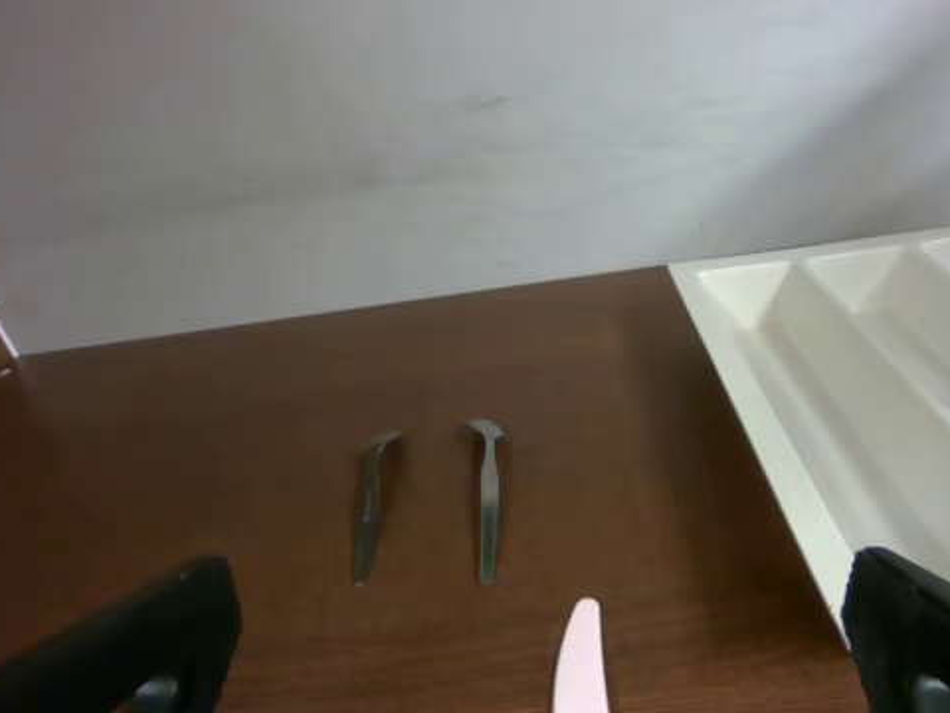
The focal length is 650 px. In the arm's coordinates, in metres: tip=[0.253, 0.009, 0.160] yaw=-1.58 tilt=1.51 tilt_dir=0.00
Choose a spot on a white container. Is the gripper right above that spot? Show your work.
White container: at (947, 359)
Spot straight below the gripper: below the image
Offset right in the image ≈ 0.238 m
Offset up in the image ≈ 0.292 m
Image right, in the arm's axes = (cos(yaw), sin(yaw)) = (cos(-1.58), sin(-1.58)) = (-0.009, -1.000)
Image up, in the arm's axes = (-sin(yaw), cos(yaw)) = (1.000, -0.009)
Move = offset right × image right + offset up × image up = 0.238 × (-0.009, -1.000) + 0.292 × (1.000, -0.009) = (0.290, -0.241) m
Goal = tip + move = (0.253, 0.009) + (0.290, -0.241) = (0.543, -0.232) m
Length of the move = √(0.290² + (-0.241)²) = 0.377 m
Lined up (within 0.02 m)? 0.377 ≥ 0.02, so no
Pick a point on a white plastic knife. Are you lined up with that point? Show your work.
White plastic knife: at (580, 670)
Spot straight below the gripper: below the image
Offset right in the image ≈ -0.007 m
Offset up in the image ≈ 0.103 m
Image right, in the arm's axes = (cos(yaw), sin(yaw)) = (cos(-1.58), sin(-1.58)) = (-0.009, -1.000)
Image up, in the arm's axes = (-sin(yaw), cos(yaw)) = (1.000, -0.009)
Move = offset right × image right + offset up × image up = -0.007 × (-0.009, -1.000) + 0.103 × (1.000, -0.009) = (0.103, 0.006) m
Goal = tip + move = (0.253, 0.009) + (0.103, 0.006) = (0.356, 0.015) m
Length of the move = √(0.103² + 0.006²) = 0.103 m
Lined up (within 0.02 m)? 0.103 ≥ 0.02, so no
